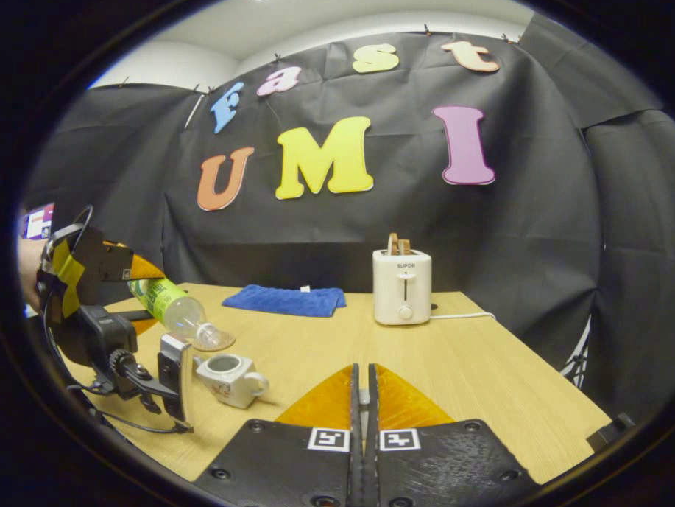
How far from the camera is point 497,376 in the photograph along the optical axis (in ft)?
0.727

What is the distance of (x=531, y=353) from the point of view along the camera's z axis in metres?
0.249

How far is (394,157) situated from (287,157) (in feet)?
1.295

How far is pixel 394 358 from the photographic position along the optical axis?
33.6cm

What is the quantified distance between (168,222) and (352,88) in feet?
3.624

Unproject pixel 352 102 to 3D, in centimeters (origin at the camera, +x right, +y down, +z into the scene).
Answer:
(3.1, -63.6, 69.9)

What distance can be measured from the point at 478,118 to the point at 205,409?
96.4 cm

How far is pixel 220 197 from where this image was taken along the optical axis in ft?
2.958

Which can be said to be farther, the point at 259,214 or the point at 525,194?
the point at 259,214

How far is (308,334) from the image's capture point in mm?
461

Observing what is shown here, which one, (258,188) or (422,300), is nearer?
(422,300)

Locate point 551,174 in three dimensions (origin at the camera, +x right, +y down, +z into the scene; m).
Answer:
(0.620, -0.285, 0.431)

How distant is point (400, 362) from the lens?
320 millimetres

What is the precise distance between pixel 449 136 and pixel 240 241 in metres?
0.837

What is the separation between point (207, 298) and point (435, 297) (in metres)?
0.754

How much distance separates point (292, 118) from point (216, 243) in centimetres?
65.6

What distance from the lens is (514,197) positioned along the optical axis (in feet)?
1.682

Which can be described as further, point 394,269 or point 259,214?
point 259,214

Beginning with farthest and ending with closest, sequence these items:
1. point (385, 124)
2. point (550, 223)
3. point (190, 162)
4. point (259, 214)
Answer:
1. point (190, 162)
2. point (259, 214)
3. point (385, 124)
4. point (550, 223)

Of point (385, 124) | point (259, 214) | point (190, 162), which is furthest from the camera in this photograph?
point (190, 162)

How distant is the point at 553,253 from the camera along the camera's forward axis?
0.456 m

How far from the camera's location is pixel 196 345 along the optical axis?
0.359 m

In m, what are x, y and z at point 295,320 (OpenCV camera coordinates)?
(-0.104, 0.182, 0.538)
